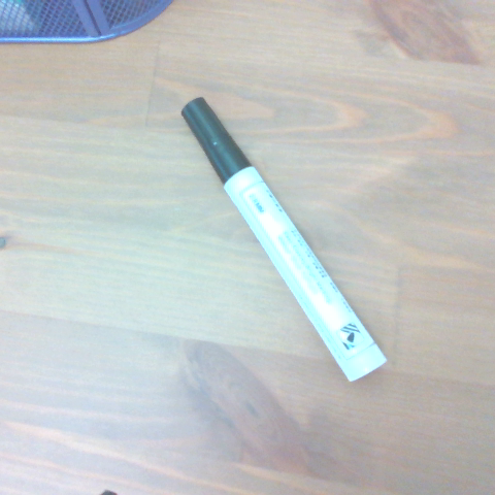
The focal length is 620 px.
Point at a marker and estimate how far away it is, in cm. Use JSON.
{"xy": [356, 353], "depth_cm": 24.2}
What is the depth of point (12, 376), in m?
0.28
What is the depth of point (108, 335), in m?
0.27
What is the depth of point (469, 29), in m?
0.28
